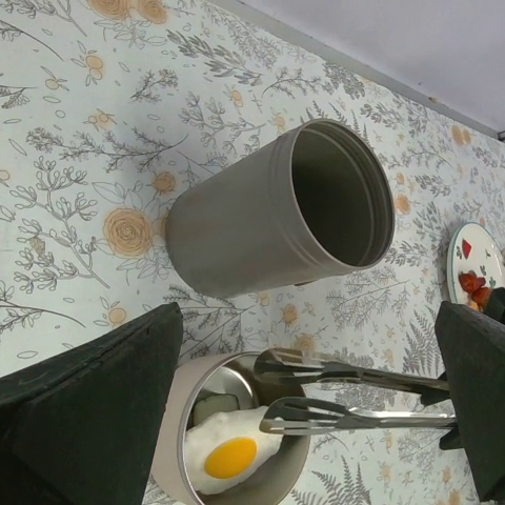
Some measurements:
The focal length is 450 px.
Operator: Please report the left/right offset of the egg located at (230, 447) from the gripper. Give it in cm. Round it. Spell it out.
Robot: left six centimetres
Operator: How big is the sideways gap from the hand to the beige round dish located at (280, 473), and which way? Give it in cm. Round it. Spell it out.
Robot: left three centimetres
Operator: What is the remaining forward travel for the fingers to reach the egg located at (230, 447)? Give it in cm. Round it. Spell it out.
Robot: two centimetres
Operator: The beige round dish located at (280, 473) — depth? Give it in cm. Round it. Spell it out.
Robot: thirty-five centimetres
